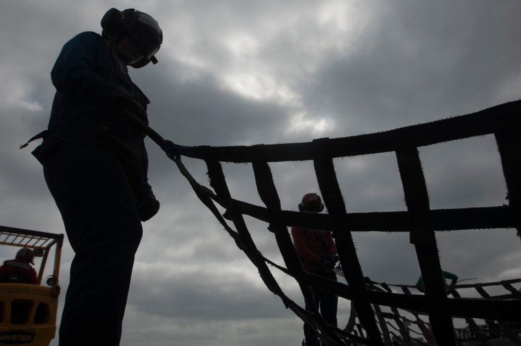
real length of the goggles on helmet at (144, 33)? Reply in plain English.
Approximately 0.8 feet.
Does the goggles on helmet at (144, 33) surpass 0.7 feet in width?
no
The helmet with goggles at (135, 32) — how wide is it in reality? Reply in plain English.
0.9 feet wide.
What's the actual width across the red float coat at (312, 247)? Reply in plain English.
It's about 1.3 feet across.
